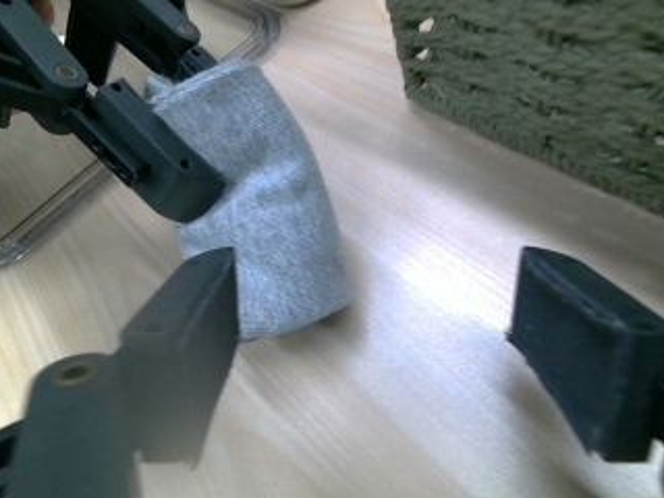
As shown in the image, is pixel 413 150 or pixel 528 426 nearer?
pixel 528 426

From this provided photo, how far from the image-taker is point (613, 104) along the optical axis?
11.4 centimetres

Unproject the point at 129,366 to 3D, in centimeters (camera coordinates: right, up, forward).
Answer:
(-2.9, -1.7, 6.4)

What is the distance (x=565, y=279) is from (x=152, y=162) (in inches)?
4.01

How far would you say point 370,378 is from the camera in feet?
0.422

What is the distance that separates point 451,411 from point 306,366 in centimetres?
4.4

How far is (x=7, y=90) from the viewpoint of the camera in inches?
4.34

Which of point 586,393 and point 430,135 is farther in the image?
point 430,135

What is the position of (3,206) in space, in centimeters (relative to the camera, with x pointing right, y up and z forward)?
(-16.8, 2.2, 23.0)

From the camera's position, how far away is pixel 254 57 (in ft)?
0.760

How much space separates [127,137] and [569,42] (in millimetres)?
116

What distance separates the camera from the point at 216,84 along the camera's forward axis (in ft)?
0.390

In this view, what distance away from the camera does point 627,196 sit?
0.130 meters

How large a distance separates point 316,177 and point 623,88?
81mm

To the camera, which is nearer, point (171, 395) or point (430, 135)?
point (171, 395)

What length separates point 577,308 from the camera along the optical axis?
0.072 m

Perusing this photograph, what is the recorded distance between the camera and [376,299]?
14.1 centimetres
